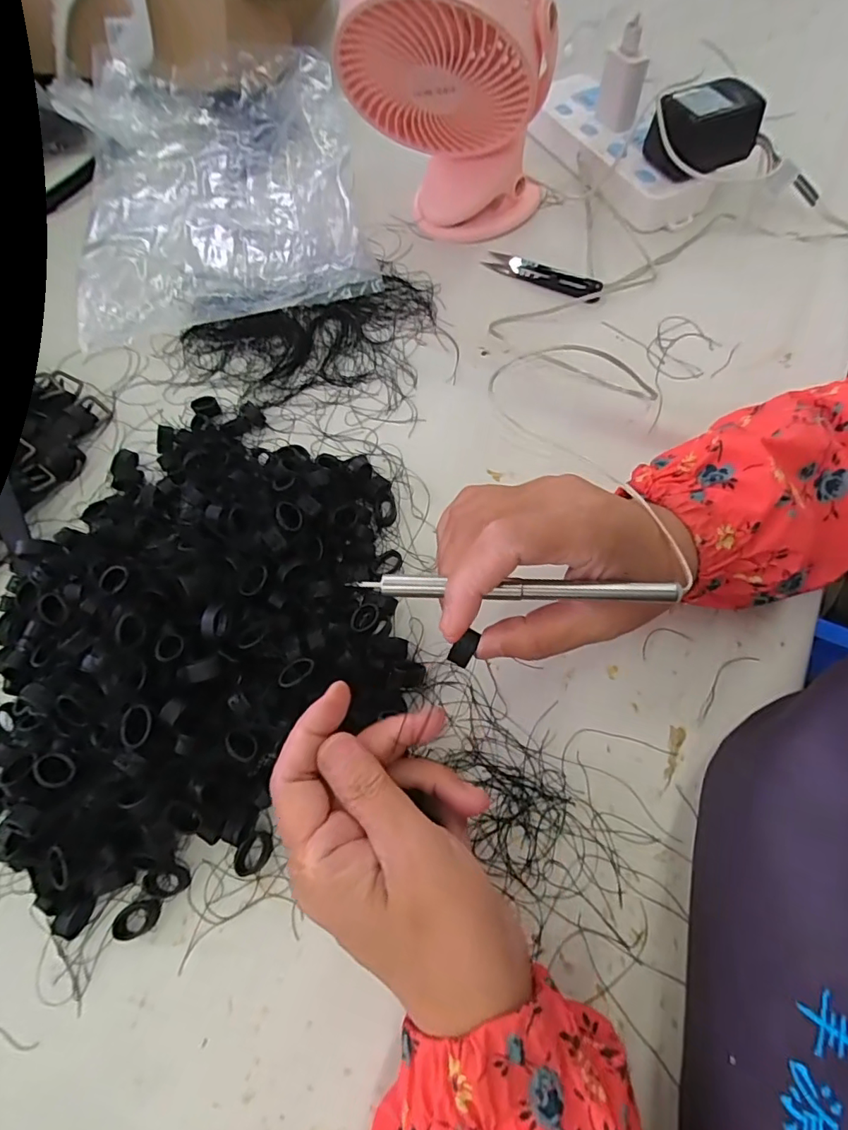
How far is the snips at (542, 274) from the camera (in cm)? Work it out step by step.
Edge pixels: (483, 261), (600, 296)
Physical size ≈ 10.0 cm
Size in the image = √((600 - 483)² + (296 - 261)²) = 122 px
Focal length ≈ 510 px
Distance = focal length · physical size / size in the image = 510 · 10.0 / 122 = 41.8 cm
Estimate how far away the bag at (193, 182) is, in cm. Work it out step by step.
Edge pixels: (77, 336), (379, 271)
Physical size ≈ 27.6 cm
Size in the image = √((379 - 77)² + (336 - 271)²) = 309 px
Distance = focal length · physical size / size in the image = 510 · 27.6 / 309 = 45.6 cm
